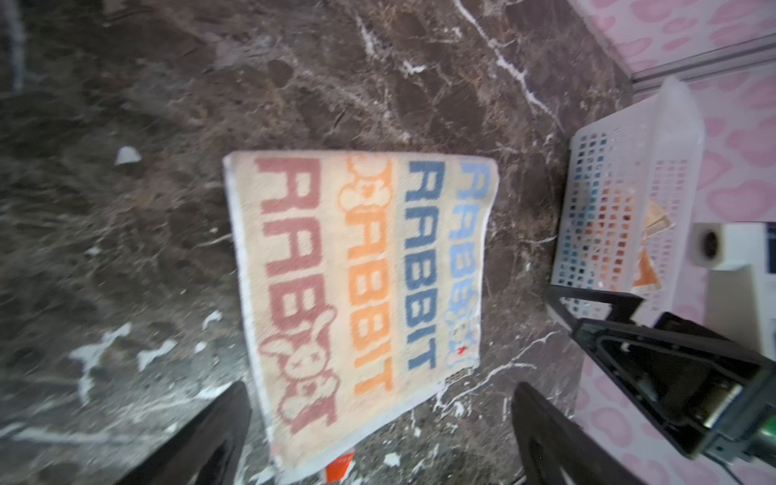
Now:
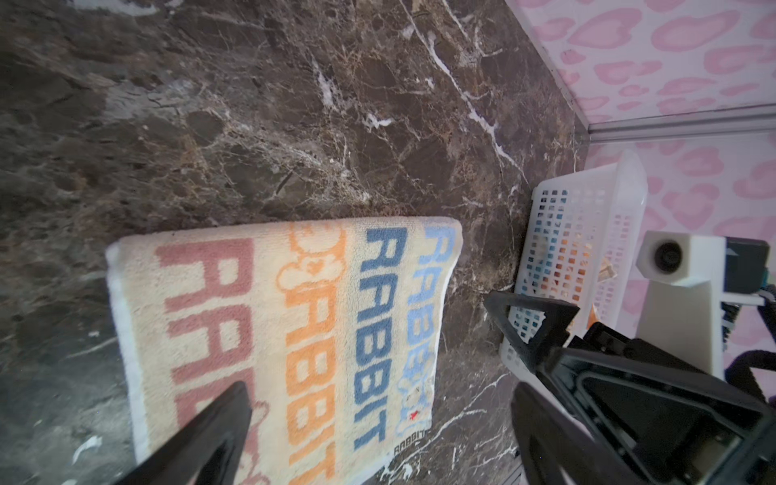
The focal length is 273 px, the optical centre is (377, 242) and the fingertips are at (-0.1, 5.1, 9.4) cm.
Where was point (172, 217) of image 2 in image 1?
[261, 144]
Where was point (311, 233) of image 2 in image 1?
[363, 159]
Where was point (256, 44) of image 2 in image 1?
[313, 4]
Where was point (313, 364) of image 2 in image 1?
[370, 280]
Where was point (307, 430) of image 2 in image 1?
[368, 340]
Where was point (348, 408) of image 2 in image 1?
[401, 328]
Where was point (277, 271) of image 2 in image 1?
[339, 190]
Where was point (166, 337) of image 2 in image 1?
[262, 234]
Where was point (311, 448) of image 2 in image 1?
[371, 358]
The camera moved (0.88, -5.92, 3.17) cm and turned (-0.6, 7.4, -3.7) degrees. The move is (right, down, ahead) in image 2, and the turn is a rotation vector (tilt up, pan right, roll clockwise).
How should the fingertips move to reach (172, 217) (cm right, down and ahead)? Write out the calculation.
Match in image 1: (261, 144)
Lens distortion: small
Without the rotation = (261, 144) rotated by (0.6, -7.4, 3.7) degrees = (223, 125)
Shift in y = 125 - 217 = -92 px
Pixels from centre = 125 - 242 = -117 px
Depth = (focal length · move down - pixels from centre · move ahead) / shift = (273 · (-5.92) - (-117) · 3.17) / (-92) = (-1616.16 - (-370.89)) / (-92) = -1245.27 / (-92) = 13.5 cm
Right of the camera = (x - centre x) · depth / focal length = (172 - 377) · 13.5 / 273 = -10.1 cm
Down from the camera = (y - centre y) · depth / focal length = (217 - 242) · 13.5 / 273 = -1.2 cm
Offset = (right, down, depth) - fingertips = (-10.1, -1.2, 13.5) - (-0.1, 5.1, 9.4) = (-10.0, -6.3, 4.1) cm
Would the fingertips close on that exact spot? no
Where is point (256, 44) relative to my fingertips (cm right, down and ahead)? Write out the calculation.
Match in image 1: (313, 4)
Lens distortion: small, but non-square pixels can throw off triangulation
Depth by eye ≈ 15.4 cm
Right of the camera ≈ -6.8 cm
Down from the camera ≈ -10.5 cm
Offset = (right, down, depth) - fingertips = (-6.8, -10.5, 15.4) - (-0.1, 5.1, 9.4) = (-6.7, -15.6, 6.0) cm
Would the fingertips close on that exact spot? no
